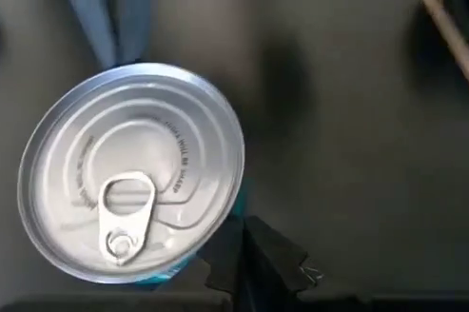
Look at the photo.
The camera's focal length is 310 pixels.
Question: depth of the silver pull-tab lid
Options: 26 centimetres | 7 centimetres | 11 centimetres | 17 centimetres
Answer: 11 centimetres

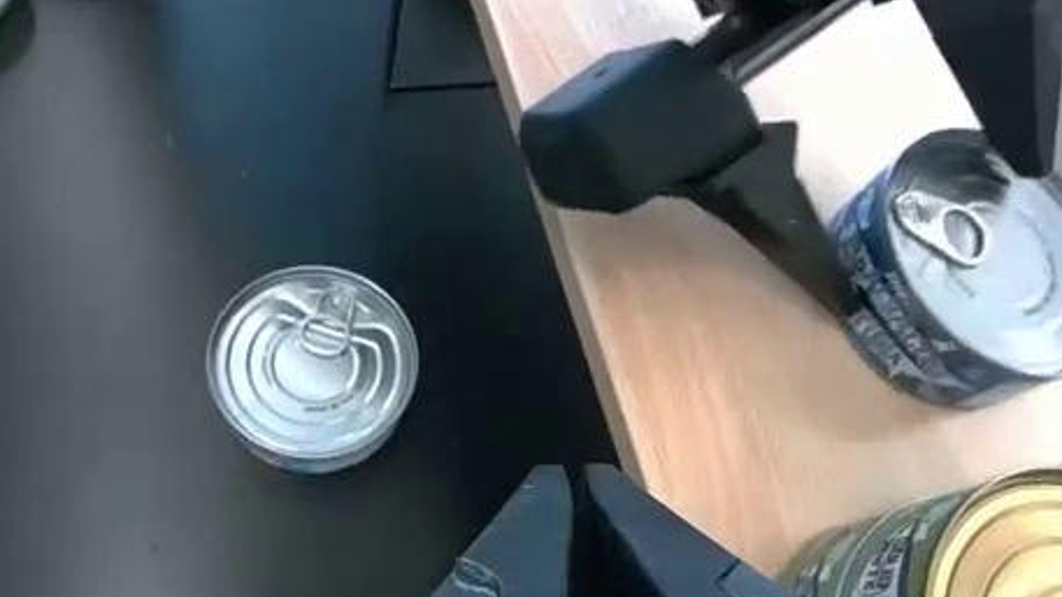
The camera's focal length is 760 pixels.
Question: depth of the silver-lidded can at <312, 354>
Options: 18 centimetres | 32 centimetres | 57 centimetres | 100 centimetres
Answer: 32 centimetres

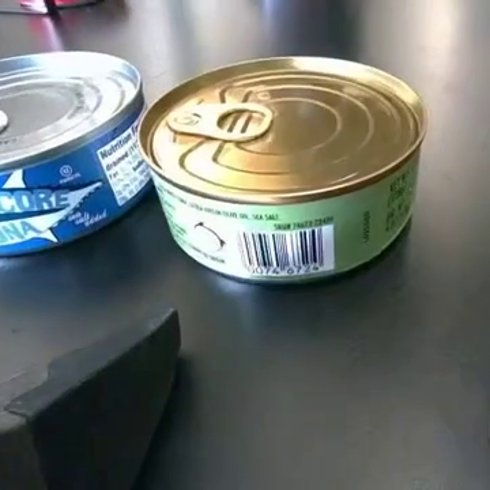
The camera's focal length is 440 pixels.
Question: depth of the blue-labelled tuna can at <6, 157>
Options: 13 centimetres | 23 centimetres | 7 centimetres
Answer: 13 centimetres

